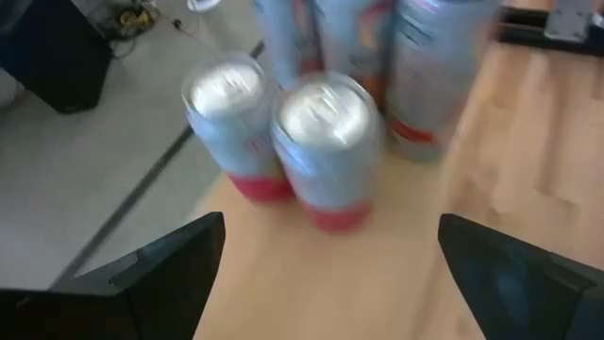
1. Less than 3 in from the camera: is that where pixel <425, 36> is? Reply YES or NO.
NO.
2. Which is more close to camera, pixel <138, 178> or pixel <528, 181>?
Pixel <528, 181> is closer.
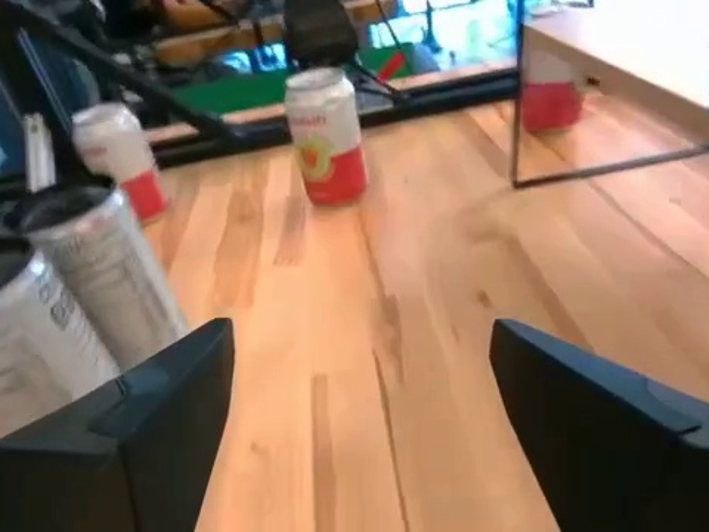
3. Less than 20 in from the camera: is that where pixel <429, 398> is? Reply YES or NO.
YES.
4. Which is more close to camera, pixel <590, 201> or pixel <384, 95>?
Pixel <590, 201> is closer.
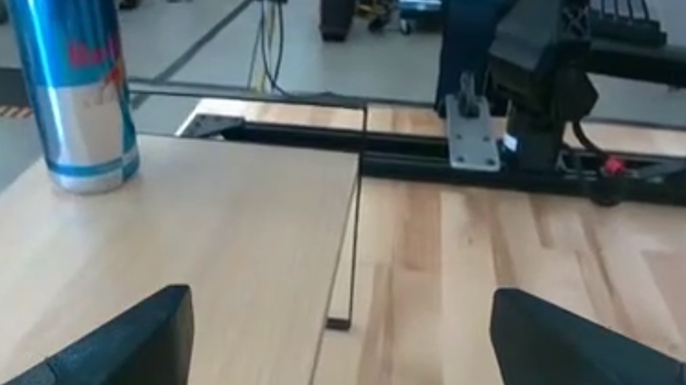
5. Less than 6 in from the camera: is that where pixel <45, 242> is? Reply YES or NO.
NO.
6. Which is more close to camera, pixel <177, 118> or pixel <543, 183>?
Pixel <543, 183> is closer.
